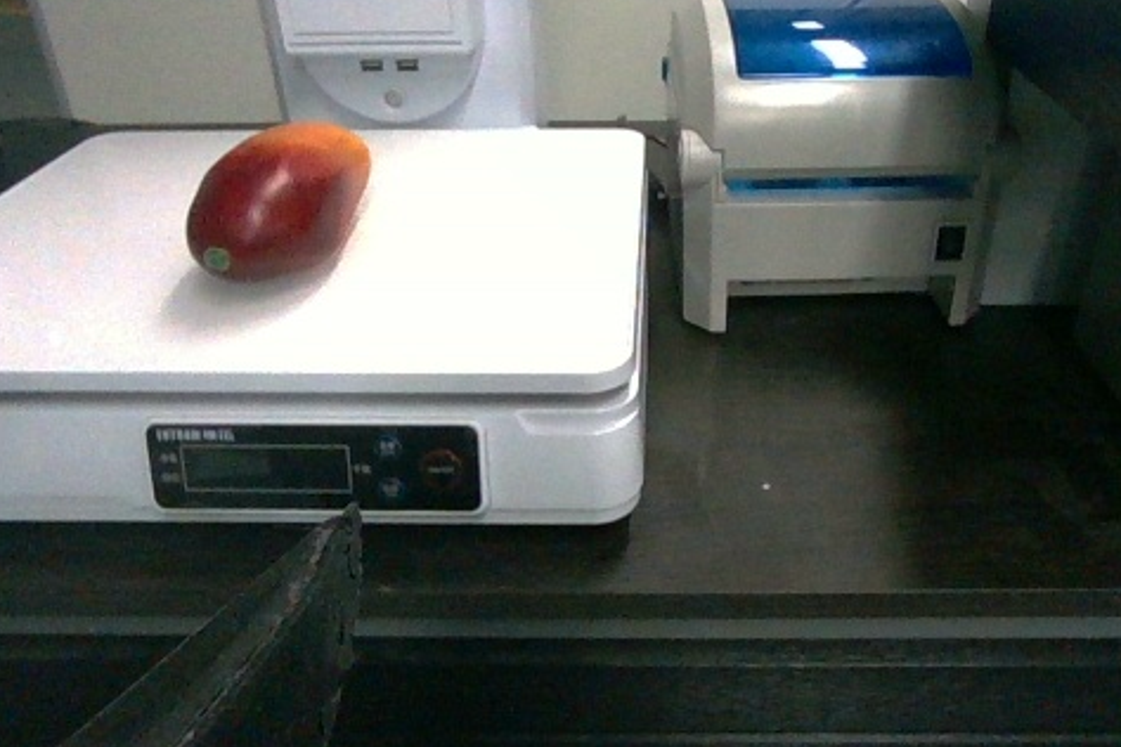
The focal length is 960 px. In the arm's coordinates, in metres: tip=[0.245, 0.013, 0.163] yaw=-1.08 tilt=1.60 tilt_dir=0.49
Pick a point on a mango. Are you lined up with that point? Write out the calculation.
Mango: at (277, 199)
Going straight down, the gripper lands: below the picture
Error right in the picture ≈ -0.164 m
Error up in the picture ≈ 0.289 m
Picture right, in the arm's axes = (cos(yaw), sin(yaw)) = (cos(-1.08), sin(-1.08)) = (0.471, -0.882)
Picture up, in the arm's axes = (-sin(yaw), cos(yaw)) = (0.882, 0.471)
Move = error right × picture right + error up × picture up = -0.164 × (0.471, -0.882) + 0.289 × (0.882, 0.471) = (0.178, 0.281) m
Goal = tip + move = (0.245, 0.013) + (0.178, 0.281) = (0.423, 0.294) m
Distance to move = √(0.178² + 0.281²) = 0.333 m
Lined up (within 0.02 m)? 0.333 ≥ 0.02, so no
